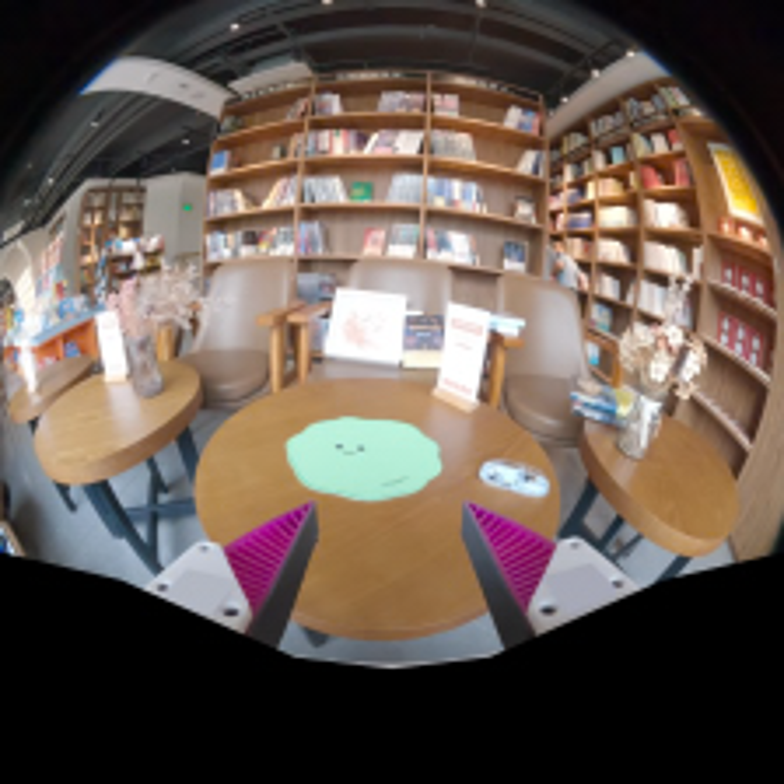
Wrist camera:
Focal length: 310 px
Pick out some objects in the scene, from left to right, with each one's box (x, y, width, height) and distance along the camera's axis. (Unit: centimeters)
1. glass vase: [126, 332, 38, 67], 54.7 cm
2. brown leather chair: [182, 259, 119, 151], 125.9 cm
3. round wooden side table: [196, 378, 364, 262], 30.5 cm
4. green placemat: [287, 416, 154, 84], 48.8 cm
5. brown leather chair: [290, 259, 162, 126], 125.2 cm
6. stack of books: [298, 220, 31, 36], 197.2 cm
7. stack of books: [304, 175, 42, 28], 174.3 cm
8. stack of books: [385, 175, 39, 28], 174.4 cm
9. stack of books: [427, 228, 53, 38], 191.4 cm
10. stack of books: [427, 175, 59, 39], 174.3 cm
11. stack of books: [430, 130, 46, 31], 151.8 cm
12. white sign stand: [434, 304, 56, 109], 68.0 cm
13. brown leather chair: [497, 276, 95, 172], 109.7 cm

